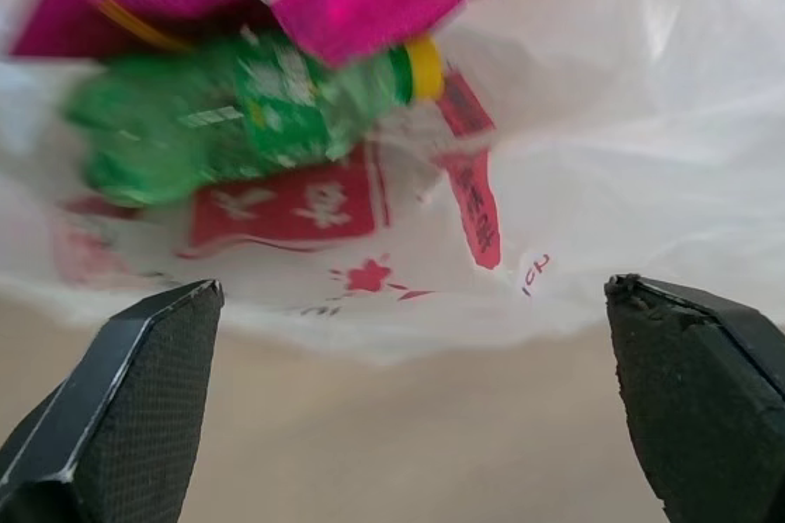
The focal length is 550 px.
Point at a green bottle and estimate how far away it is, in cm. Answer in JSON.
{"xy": [238, 108], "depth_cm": 17.7}
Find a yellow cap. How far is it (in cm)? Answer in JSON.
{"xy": [426, 62], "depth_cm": 18.6}
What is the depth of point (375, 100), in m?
0.183
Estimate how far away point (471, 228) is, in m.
0.207
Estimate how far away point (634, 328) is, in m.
0.092
